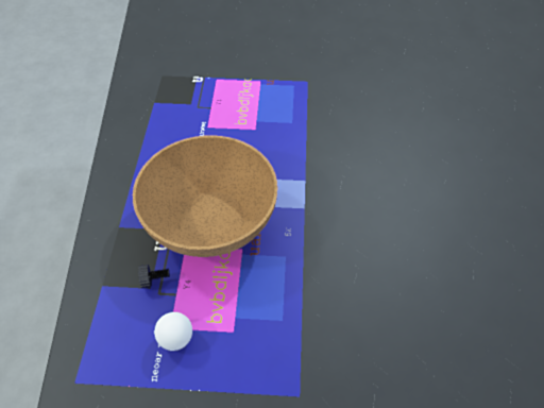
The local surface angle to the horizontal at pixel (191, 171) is 50 degrees.
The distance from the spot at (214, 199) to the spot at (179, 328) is 21.1 cm.
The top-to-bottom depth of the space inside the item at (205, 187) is 6.8 cm.
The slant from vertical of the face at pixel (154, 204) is 37 degrees.
